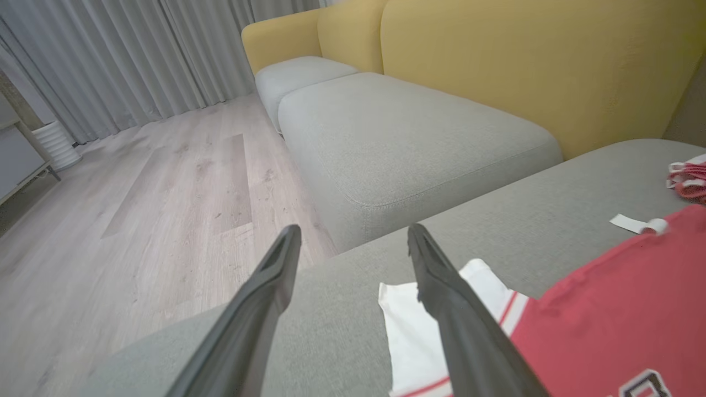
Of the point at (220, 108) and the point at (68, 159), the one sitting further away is the point at (220, 108).
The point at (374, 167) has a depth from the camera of 2.0 feet.
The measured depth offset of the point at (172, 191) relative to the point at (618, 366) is 4.2 feet.
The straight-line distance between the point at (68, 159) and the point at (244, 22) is 7.0 feet.
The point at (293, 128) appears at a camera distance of 3.4 feet.
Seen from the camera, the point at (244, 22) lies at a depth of 9.2 feet.
